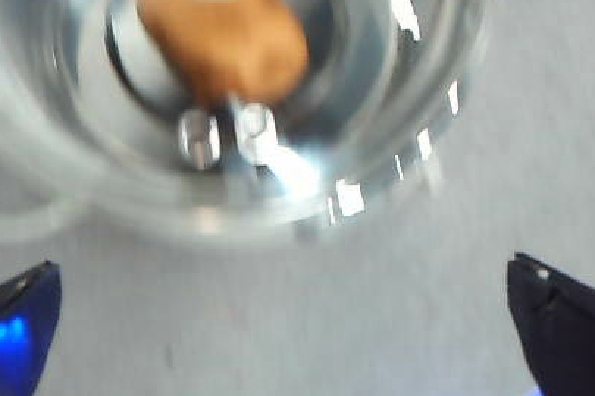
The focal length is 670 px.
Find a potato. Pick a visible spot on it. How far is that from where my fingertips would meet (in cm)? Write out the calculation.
Where the fingertips would meet: at (285, 279), depth ≈ 13.3 cm
Potato: at (222, 43), depth ≈ 31.4 cm
Ahead = object depth − fingertip depth = 31.4 − 13.3 = 18.1 cm
Right of the fingertips ≈ -3.0 cm
Down from the fingertips ≈ -7.5 cm
Distance = √(ahead² + right² + down²) = √(18.1² + (-3.0)² + (-7.5)²) = 19.8 cm
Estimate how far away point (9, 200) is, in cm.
40.8
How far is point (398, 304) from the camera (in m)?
0.400
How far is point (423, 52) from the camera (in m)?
0.299
